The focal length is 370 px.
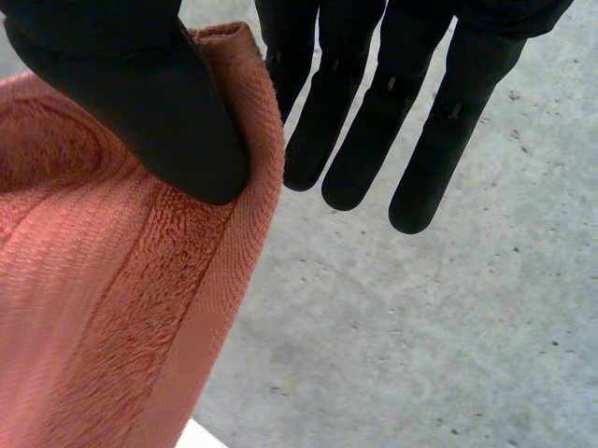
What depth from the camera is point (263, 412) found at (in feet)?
1.81

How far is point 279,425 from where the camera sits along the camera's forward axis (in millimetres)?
546

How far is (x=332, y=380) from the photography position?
0.53 m

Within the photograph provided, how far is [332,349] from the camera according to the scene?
20.97 inches

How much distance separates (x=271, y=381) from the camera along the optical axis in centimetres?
54.9

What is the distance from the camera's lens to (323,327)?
1.756 ft

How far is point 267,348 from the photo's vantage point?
0.55 metres

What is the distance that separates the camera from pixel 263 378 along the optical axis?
0.55 meters
